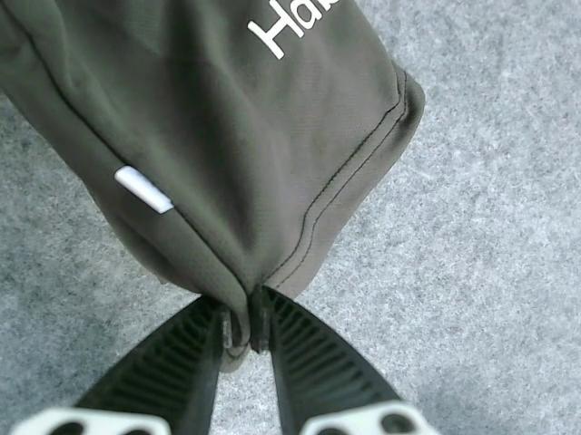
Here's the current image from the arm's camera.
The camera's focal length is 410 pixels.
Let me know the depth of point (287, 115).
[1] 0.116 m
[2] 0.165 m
2
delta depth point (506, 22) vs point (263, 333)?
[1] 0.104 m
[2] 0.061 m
1
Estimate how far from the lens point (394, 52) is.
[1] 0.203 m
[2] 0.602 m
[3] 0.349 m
1
